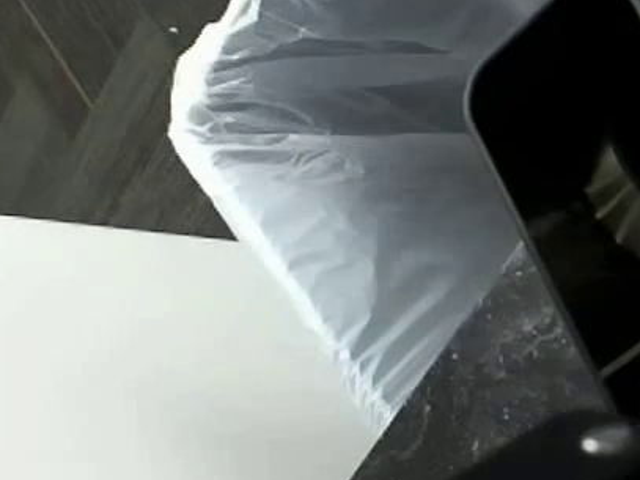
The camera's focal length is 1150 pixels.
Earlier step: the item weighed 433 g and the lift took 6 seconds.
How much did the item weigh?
The item weighed 433 g.
Depth of the lined bin at (324, 52) from the viewer? In millimeters, please.
875
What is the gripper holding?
The gripper doesn't appear to be holding anything in view.
Which is at a greater distance from the camera, point (32, 99) or point (378, 109)?
point (32, 99)
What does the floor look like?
Dark wood-look floor
Tell me the distance from the viewpoint to point (554, 208). In millimeters, please.
322
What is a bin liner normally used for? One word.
Rubbish
